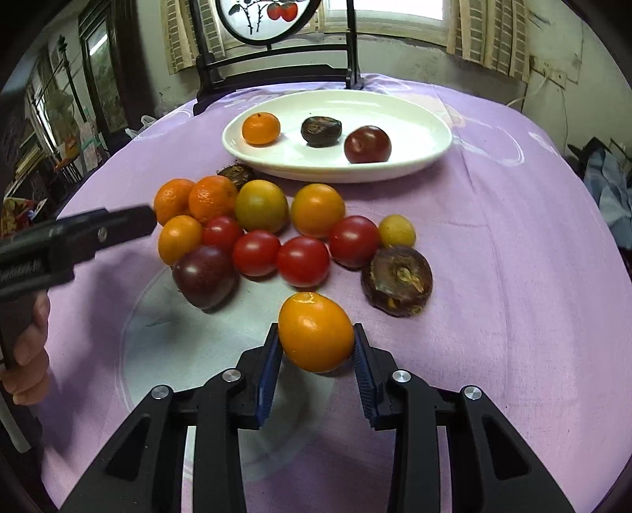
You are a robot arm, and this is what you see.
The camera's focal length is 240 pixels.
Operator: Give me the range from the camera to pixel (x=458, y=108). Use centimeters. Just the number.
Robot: 30.6
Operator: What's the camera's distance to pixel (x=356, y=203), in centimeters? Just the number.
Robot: 18.9
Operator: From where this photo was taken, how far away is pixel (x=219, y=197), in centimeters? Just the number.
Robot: 16.1
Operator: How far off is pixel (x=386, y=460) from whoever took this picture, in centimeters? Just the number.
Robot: 8.8
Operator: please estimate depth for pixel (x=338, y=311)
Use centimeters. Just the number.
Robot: 10.6
